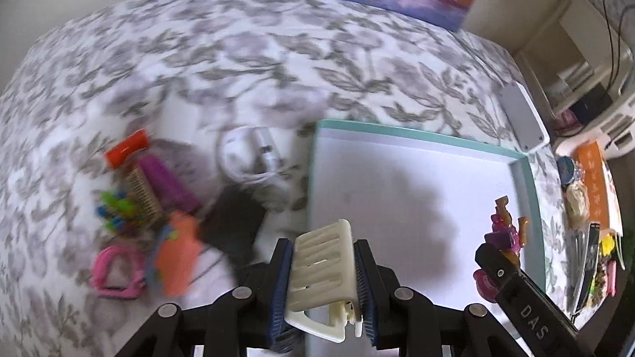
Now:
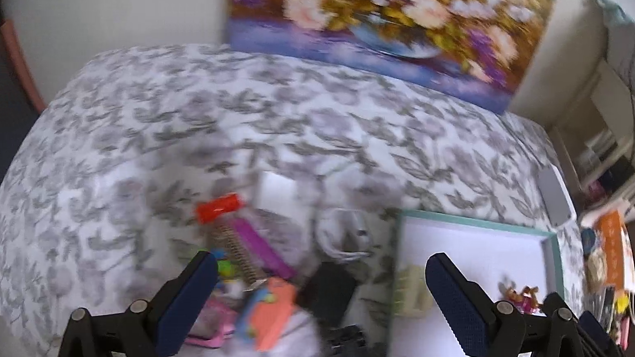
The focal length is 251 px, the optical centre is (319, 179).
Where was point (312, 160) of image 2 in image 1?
[223, 83]
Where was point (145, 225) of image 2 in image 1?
[72, 184]
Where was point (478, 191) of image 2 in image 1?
[425, 103]
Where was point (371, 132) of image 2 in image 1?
[291, 47]
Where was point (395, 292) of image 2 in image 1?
[313, 218]
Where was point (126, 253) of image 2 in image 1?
[59, 216]
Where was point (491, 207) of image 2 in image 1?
[443, 122]
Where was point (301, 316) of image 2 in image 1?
[212, 255]
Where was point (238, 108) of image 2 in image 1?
[156, 49]
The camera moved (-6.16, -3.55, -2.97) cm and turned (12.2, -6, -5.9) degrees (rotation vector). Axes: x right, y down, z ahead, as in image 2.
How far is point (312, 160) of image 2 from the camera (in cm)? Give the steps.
Match in image 1: (223, 83)
Lens distortion: too large to triangulate
Depth ≈ 30.5 cm
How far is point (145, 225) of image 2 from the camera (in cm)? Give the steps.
Match in image 1: (72, 184)
Lens distortion: too large to triangulate
Depth ≈ 23.7 cm
